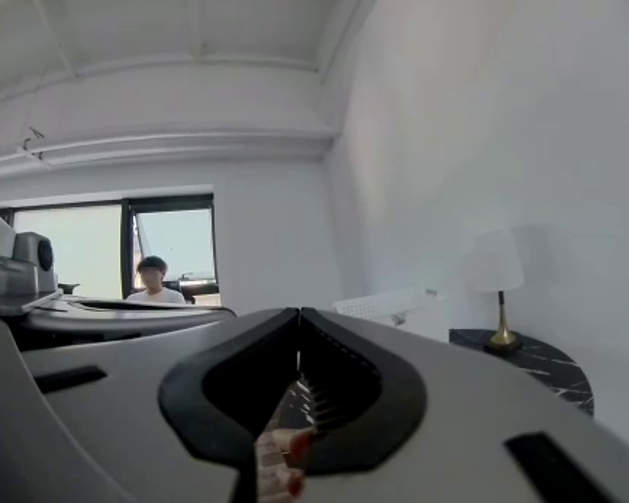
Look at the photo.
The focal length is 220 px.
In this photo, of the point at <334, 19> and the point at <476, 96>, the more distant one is the point at <334, 19>.
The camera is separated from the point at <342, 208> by 1.7 meters.
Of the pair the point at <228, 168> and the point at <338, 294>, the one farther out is the point at <338, 294>.
